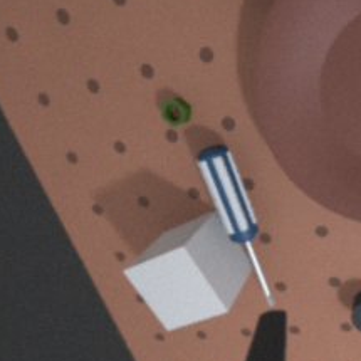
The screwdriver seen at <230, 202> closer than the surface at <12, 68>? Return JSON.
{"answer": true}

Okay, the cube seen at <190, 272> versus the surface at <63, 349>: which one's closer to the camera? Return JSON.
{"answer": "cube seen at <190, 272>"}

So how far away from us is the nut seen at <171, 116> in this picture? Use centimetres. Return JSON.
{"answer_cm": 26.8}

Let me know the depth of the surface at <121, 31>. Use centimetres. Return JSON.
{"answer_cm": 26.6}

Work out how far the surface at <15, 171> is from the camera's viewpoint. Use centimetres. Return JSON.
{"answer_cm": 175.7}

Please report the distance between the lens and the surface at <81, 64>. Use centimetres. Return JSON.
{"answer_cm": 28.9}

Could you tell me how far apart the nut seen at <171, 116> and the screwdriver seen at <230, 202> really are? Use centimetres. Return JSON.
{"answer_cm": 6.7}

